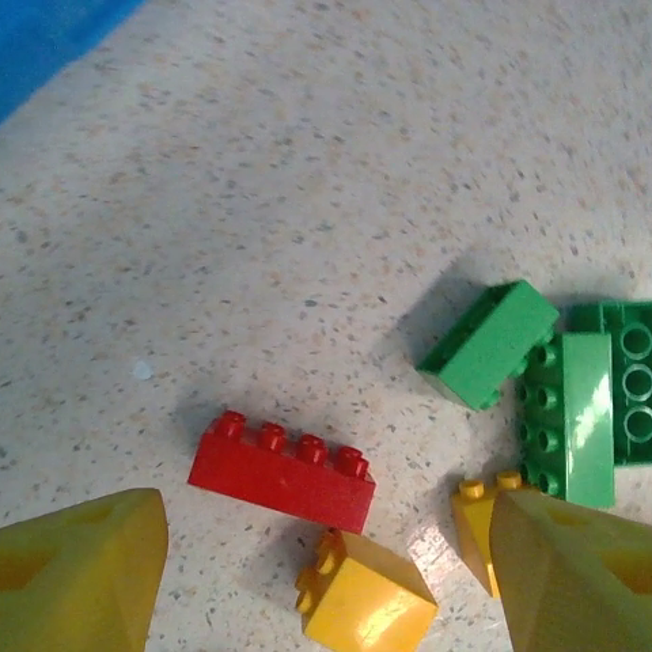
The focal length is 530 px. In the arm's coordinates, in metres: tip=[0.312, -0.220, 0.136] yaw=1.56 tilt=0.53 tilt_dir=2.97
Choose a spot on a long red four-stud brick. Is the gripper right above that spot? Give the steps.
Long red four-stud brick: at (280, 473)
Where the gripper would land: (300, 428)
Offset right in the image ≈ -0.008 m
Offset up in the image ≈ -0.012 m
Image right, in the arm's axes = (cos(yaw), sin(yaw)) = (cos(1.56), sin(1.56)) = (0.011, 1.000)
Image up, in the arm's axes = (-sin(yaw), cos(yaw)) = (-1.000, 0.011)
Move = offset right · image right + offset up · image up = -0.008 · (0.011, 1.000) + (-0.012) · (-1.000, 0.011) = (0.012, -0.008) m
Goal = tip + move = (0.312, -0.220) + (0.012, -0.008) = (0.324, -0.228) m
Distance to move = √(0.012² + (-0.008)²) = 0.014 m
Lined up (within 0.02 m)? 0.014 < 0.02, so yes
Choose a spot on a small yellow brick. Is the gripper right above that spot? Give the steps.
Small yellow brick: at (368, 598)
Where the gripper would land: (300, 428)
Offset right in the image ≈ 0.024 m
Offset up in the image ≈ -0.056 m
Image right, in the arm's axes = (cos(yaw), sin(yaw)) = (cos(1.56), sin(1.56)) = (0.011, 1.000)
Image up, in the arm's axes = (-sin(yaw), cos(yaw)) = (-1.000, 0.011)
Move = offset right · image right + offset up · image up = 0.024 · (0.011, 1.000) + (-0.056) · (-1.000, 0.011) = (0.056, 0.023) m
Goal = tip + move = (0.312, -0.220) + (0.056, 0.023) = (0.368, -0.197) m
Distance to move = √(0.056² + 0.023²) = 0.061 m
Lined up (within 0.02 m)? 0.061 ≥ 0.02, so no
